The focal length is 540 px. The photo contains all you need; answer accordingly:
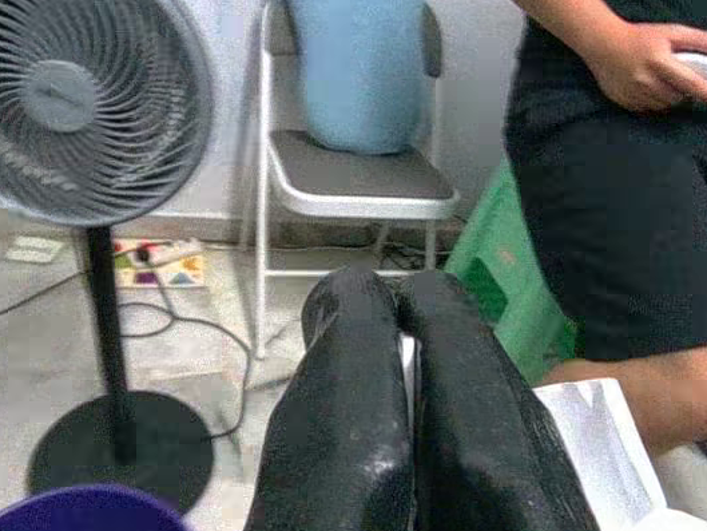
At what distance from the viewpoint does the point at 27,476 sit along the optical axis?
0.858 meters

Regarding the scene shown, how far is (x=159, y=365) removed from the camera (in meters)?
1.093

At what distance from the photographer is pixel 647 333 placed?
1.887 ft

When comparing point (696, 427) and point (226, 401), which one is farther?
point (226, 401)

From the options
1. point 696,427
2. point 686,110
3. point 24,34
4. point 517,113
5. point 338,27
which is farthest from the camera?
point 338,27

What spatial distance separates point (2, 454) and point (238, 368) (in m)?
0.430

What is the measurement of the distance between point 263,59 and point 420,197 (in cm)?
43.1

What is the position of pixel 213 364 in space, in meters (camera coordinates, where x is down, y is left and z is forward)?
(0.207, 0.293, 1.123)

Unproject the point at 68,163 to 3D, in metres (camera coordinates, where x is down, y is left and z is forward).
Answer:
(-0.098, 0.275, 0.517)

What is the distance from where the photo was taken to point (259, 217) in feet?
3.716

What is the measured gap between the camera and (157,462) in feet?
2.966

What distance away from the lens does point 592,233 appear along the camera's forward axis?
0.635 m

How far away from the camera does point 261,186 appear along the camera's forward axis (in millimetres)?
1118

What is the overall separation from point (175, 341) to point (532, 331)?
72.8 cm

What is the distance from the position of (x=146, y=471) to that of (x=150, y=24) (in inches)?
27.87

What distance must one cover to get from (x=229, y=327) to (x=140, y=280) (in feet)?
0.847

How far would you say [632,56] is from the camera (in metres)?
0.616

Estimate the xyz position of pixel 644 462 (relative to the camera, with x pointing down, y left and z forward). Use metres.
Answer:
(0.038, -0.056, 0.103)

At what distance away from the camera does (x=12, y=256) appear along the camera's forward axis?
50.33 inches

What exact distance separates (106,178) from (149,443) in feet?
1.885

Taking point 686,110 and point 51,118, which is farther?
point 686,110

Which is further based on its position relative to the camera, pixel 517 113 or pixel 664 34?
pixel 517 113

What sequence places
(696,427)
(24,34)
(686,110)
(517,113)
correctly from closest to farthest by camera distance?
(24,34), (696,427), (686,110), (517,113)
